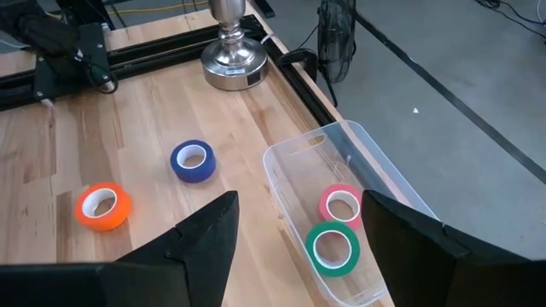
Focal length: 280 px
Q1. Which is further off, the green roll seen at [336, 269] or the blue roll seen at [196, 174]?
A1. blue roll

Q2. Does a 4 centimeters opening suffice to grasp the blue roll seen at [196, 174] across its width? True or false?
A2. False.

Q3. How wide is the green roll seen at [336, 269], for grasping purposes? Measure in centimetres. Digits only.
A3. 5.5

